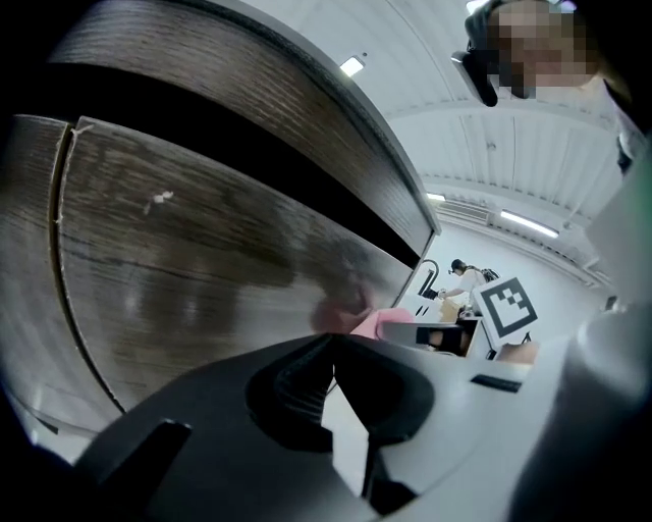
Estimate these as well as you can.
- Compare the depth of the surface at (232,306) and the surface at (441,186). Which is farther?
- The surface at (441,186)
- Let me know the depth of the surface at (316,218). Measure in metres.
- 0.104 metres
- From the camera, how far is the surface at (260,326), in metres?
- 0.112 metres
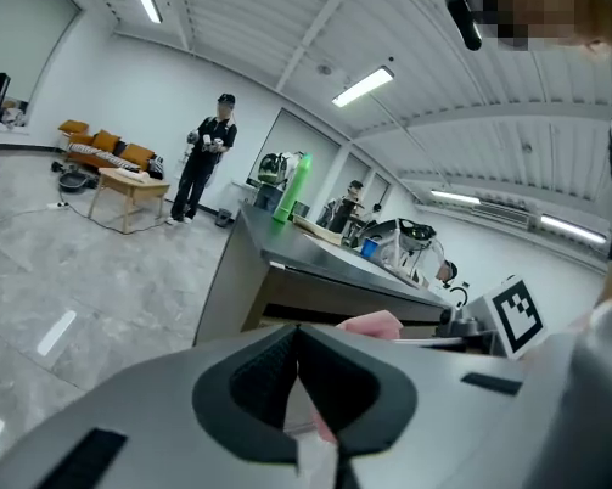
- Compare the depth of the surface at (396,260) and the surface at (280,265). Which is farther?
- The surface at (396,260)
- Let me know the depth of the surface at (245,130). Measure in metres.
- 2.930 metres
- From the camera, how far is the surface at (400,157), in metres?
- 3.638 metres
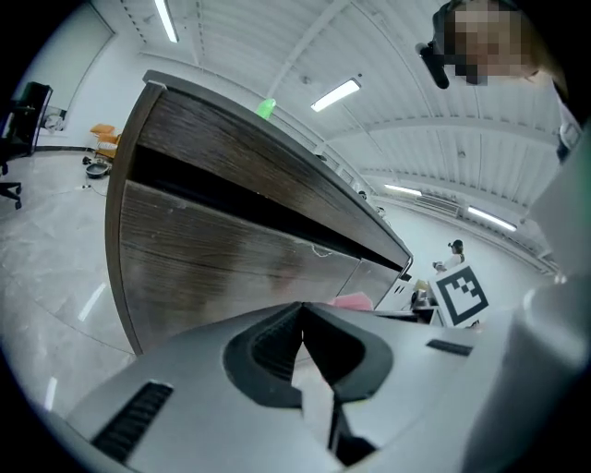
- Compare the depth of the surface at (206,253) and the surface at (388,135). Which is farther?
- The surface at (388,135)
- Let me know the depth of the surface at (410,245). Measure in metres.
- 3.438 metres
- From the camera, how far is the surface at (221,162), in metres?
- 0.102 metres
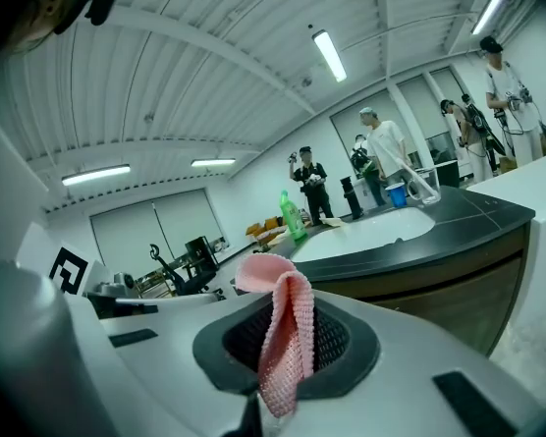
- Compare the depth of the surface at (333,148) and the surface at (289,210). Which is farther?
- The surface at (333,148)
- Let me know the depth of the surface at (232,248). Measure in metres.
- 4.870 metres
- From the camera, how far is the surface at (256,160), in metres?
- 4.425 metres
